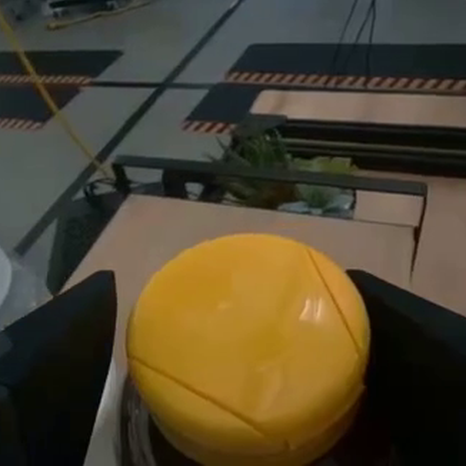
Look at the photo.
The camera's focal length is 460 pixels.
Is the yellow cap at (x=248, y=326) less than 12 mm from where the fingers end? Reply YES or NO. NO
